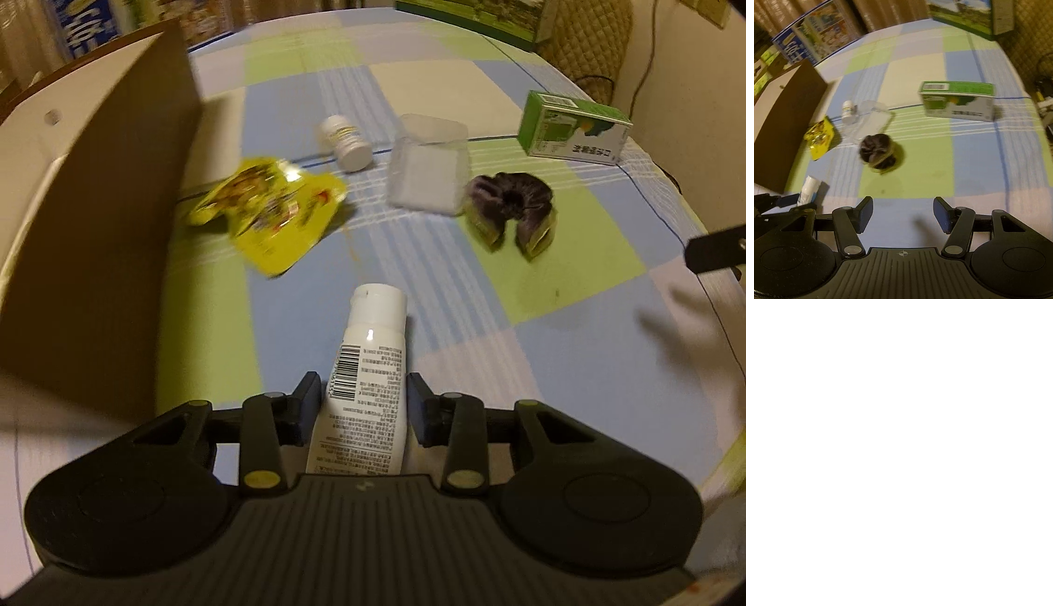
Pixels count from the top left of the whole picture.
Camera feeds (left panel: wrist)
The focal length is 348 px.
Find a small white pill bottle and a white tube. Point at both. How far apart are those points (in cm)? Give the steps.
Small white pill bottle: pixel (345, 141), depth: about 24.0 cm
White tube: pixel (368, 368), depth: about 13.9 cm
Gap in the image plane: about 14.4 cm
Depth gap = 24.0 - 13.9 = 10.1 cm
Distance = sqrt(gap in the image plane^2 + depth gap^2) = sqrt(14.4^2 + 10.1^2) = 17.6 cm
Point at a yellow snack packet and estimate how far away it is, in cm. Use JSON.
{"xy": [270, 209], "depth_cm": 22.1}
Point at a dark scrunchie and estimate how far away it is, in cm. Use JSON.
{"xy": [510, 207], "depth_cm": 22.0}
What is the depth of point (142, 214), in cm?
18.0
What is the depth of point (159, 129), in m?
0.203
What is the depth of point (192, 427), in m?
0.075
